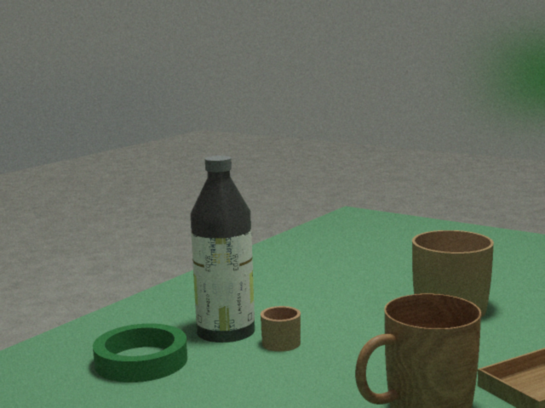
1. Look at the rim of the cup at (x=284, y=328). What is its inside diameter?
0.04m
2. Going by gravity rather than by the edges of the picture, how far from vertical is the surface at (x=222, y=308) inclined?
0°
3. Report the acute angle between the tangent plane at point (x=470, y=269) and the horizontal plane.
89°
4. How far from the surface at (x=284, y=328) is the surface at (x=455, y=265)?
0.22m
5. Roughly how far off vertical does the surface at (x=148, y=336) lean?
0°
